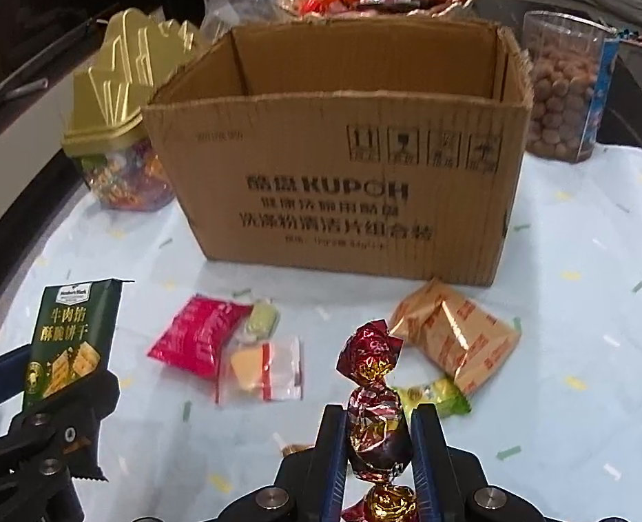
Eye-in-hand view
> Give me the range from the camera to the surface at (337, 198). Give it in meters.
0.266m
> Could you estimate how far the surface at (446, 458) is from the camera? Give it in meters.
0.082m
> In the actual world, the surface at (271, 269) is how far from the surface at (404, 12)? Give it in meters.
0.375m
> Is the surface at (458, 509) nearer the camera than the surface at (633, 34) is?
Yes
